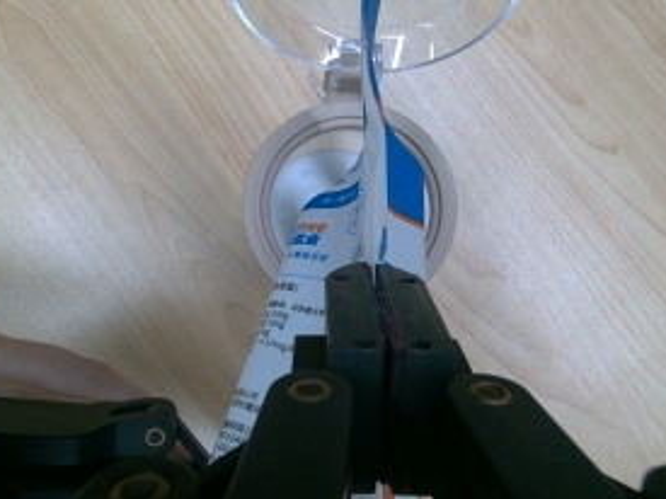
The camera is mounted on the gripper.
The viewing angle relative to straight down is 5°.
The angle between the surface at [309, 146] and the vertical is 59°.
